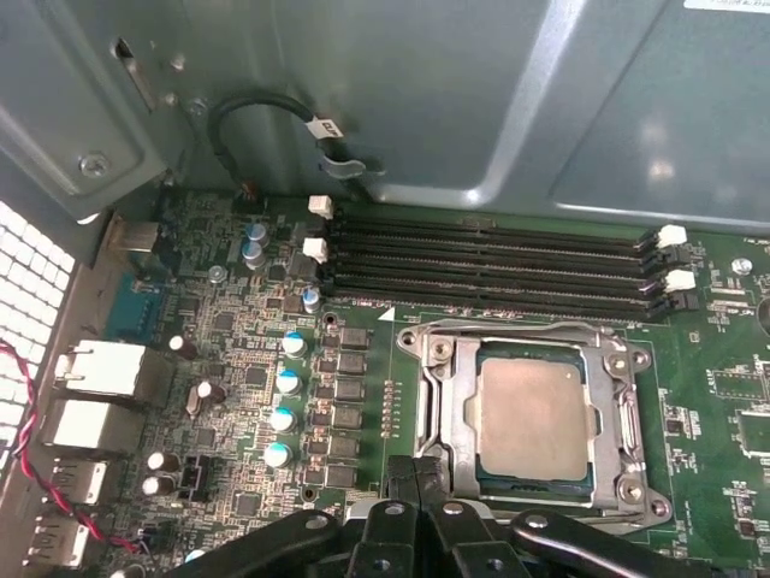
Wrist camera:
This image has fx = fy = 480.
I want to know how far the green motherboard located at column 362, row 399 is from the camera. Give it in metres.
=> I'd estimate 0.182 metres.
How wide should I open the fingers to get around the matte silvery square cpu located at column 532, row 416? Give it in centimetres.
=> Approximately 4.2 centimetres.
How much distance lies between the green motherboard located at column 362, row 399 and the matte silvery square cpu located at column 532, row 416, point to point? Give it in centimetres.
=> roughly 6.3 centimetres
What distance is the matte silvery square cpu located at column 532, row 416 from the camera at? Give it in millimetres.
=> The camera is 175 millimetres from the matte silvery square cpu located at column 532, row 416.
